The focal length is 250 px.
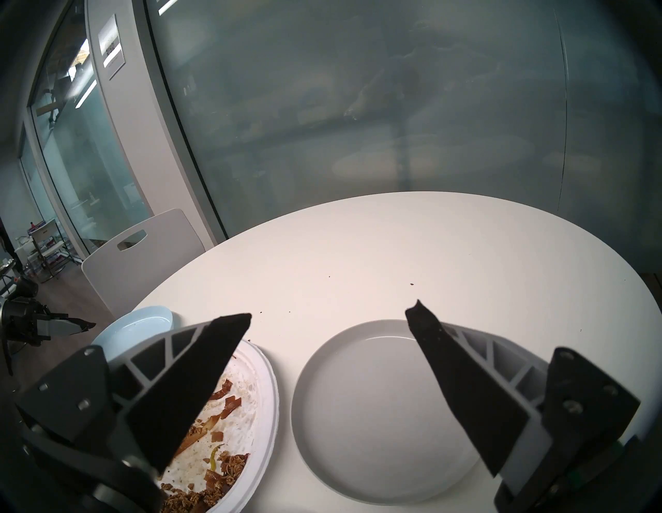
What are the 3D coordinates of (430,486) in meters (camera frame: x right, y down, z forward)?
(0.080, 0.181, 0.157)

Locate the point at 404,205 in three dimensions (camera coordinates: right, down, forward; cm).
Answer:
(19.3, -11.6, 62.4)

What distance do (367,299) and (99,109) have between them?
2.151 m

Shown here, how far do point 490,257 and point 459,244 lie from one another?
62mm

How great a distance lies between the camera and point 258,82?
799 mm

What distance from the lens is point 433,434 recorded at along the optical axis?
0.638 ft

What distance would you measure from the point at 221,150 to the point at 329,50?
23.00 inches

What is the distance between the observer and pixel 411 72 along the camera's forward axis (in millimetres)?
632

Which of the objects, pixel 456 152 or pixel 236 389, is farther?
pixel 456 152

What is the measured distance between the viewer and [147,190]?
128.9cm

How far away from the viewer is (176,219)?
994mm

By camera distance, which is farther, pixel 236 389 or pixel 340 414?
pixel 236 389

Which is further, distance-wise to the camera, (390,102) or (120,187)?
(120,187)

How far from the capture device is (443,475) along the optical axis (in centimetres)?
16.0

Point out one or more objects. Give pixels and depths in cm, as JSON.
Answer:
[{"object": "grey plate", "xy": [376, 412], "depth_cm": 22.5}]

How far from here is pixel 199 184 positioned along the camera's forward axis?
3.737ft

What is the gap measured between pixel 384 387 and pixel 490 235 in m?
0.341

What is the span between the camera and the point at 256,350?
30.8 centimetres
